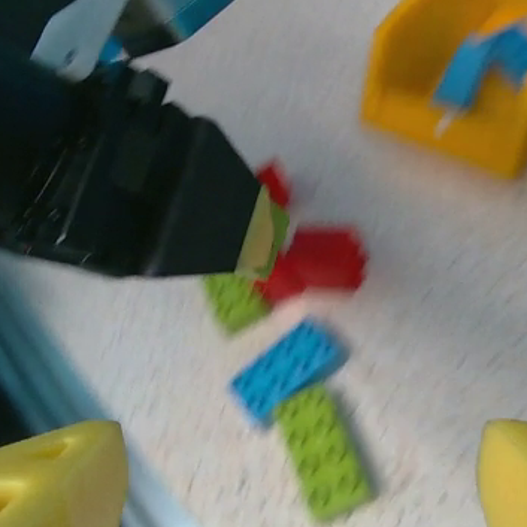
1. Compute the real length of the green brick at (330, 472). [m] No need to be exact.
around 0.06 metres
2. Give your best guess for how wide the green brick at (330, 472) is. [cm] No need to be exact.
around 3 centimetres
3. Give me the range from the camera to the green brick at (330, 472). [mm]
around 295 millimetres
